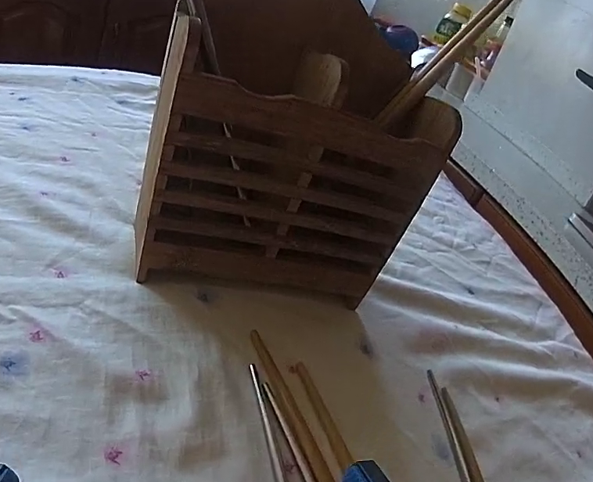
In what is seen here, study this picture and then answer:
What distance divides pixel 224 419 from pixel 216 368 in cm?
2.8

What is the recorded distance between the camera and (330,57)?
22.3 centimetres

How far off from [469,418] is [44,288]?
0.252 metres

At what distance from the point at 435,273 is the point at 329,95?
0.220m

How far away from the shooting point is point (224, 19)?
23.4 cm

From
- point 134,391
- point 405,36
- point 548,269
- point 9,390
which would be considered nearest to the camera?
point 9,390

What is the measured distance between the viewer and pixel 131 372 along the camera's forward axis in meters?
0.196

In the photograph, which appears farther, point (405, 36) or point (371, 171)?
point (405, 36)

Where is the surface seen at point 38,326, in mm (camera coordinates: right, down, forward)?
(-115, 36, 193)

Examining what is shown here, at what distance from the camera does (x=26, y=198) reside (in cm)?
26.3

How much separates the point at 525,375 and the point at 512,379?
1.8cm

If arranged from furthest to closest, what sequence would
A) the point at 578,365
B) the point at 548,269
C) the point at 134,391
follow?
the point at 548,269 → the point at 578,365 → the point at 134,391

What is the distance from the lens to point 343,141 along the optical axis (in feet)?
0.754

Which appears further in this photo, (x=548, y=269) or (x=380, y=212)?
(x=548, y=269)

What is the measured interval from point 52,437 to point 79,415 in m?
0.016

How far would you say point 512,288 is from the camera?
1.464 ft

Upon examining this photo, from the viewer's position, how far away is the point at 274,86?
0.262 meters

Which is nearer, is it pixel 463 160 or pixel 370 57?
pixel 370 57

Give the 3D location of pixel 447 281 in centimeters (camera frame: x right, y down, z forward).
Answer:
(12.7, 2.9, 39.2)

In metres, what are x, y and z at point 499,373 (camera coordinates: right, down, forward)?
(0.151, 0.086, 0.319)

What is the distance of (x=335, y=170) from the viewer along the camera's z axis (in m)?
0.239

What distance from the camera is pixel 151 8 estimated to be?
3.715 ft

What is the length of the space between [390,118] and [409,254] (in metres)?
0.156
